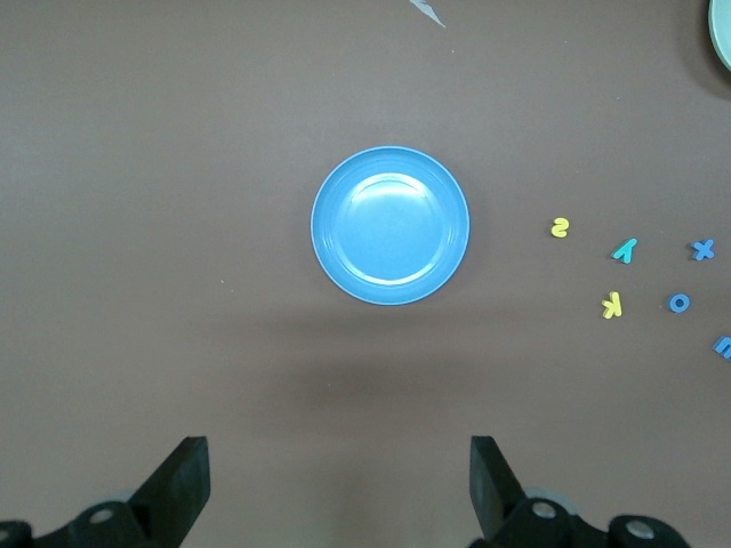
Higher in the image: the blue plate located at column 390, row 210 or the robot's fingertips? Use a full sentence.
In the image, the blue plate located at column 390, row 210 appears higher than the robot's fingertips.
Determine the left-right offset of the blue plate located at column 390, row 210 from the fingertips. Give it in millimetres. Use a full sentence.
The lateral move that lines the hand up with the blue plate located at column 390, row 210 is 36 mm to the right.
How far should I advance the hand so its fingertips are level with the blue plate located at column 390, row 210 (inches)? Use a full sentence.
Ignoring sideways offset, the blue plate located at column 390, row 210 is ahead of the fingertips along the gripper's axis by 16 in.
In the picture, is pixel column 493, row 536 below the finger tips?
Yes.
